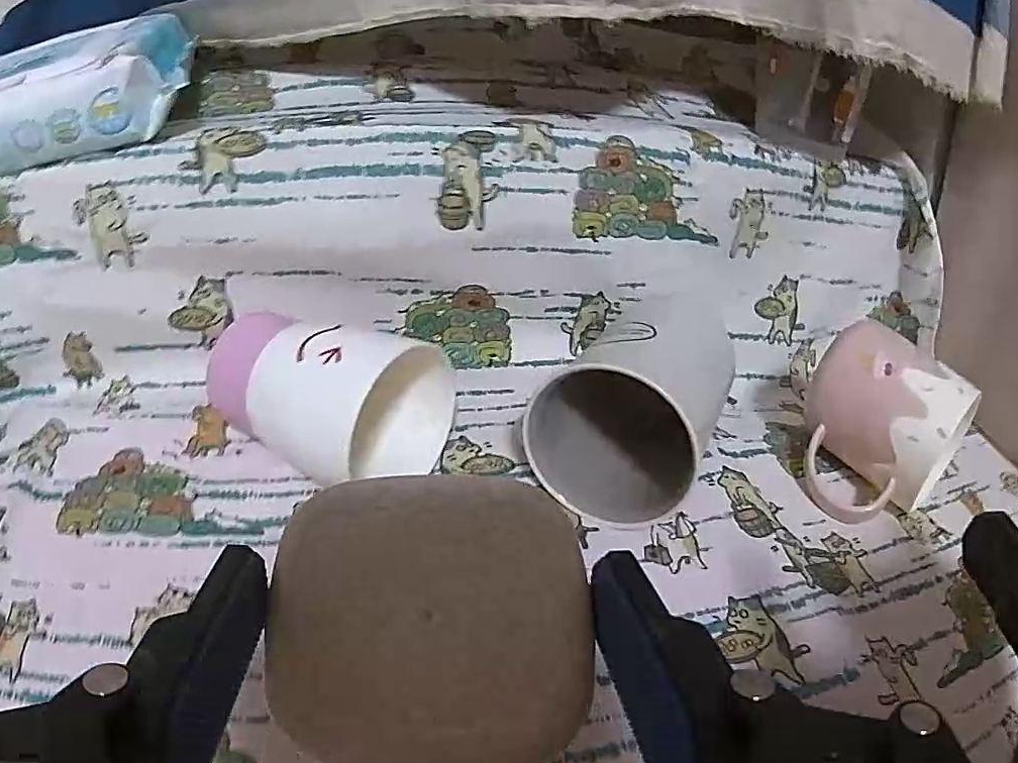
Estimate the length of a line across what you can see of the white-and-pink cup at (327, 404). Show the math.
Real span ≈ 12.7 cm
Edge pixels: (206, 385), (452, 424)
Span in pixels = sqrt((452 - 206)^2 + (424 - 385)^2) = 249 px
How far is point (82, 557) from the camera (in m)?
0.257
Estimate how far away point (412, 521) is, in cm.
11.4
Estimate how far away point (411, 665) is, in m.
0.100
